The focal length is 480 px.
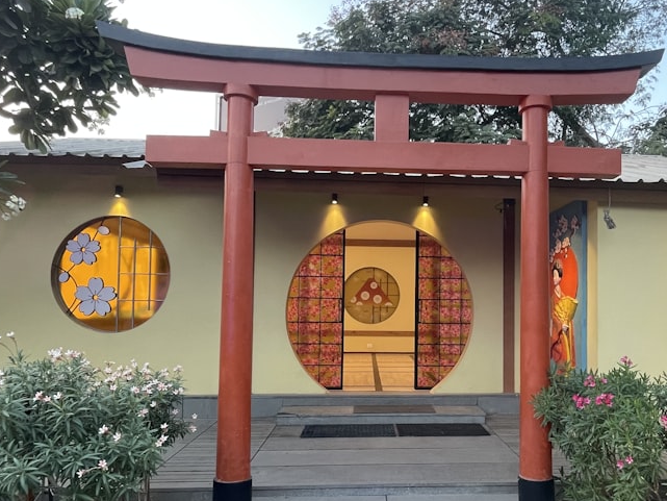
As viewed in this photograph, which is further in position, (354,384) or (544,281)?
(354,384)

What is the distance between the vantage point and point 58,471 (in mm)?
2423

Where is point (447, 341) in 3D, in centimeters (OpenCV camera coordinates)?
(165, 130, 655)

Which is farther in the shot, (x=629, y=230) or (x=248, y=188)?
(x=629, y=230)

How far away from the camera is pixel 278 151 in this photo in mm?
3483

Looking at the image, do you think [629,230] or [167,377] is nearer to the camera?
[167,377]

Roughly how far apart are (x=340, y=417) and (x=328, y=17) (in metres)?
10.3

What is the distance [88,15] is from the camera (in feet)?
16.3

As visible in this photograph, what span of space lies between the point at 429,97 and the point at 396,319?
7888 mm

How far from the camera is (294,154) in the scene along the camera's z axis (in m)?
3.48

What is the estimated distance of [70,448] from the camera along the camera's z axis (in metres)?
2.45

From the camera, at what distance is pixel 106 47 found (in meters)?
5.13

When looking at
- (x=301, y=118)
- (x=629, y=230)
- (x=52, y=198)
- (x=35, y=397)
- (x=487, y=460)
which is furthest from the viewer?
(x=301, y=118)

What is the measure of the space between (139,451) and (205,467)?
184 cm

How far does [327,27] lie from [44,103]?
28.0ft

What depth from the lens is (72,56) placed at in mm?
5100

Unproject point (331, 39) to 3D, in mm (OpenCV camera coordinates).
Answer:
(60, -5080, 12233)

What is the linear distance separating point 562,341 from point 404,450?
104 inches

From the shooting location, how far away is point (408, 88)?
350 cm

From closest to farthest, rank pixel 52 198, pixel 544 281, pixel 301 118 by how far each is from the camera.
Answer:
pixel 544 281
pixel 52 198
pixel 301 118

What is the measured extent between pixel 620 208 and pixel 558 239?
0.92 metres

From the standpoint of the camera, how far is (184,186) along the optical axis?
6192mm

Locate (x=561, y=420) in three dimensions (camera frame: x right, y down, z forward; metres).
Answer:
(1.54, 1.14, 2.92)
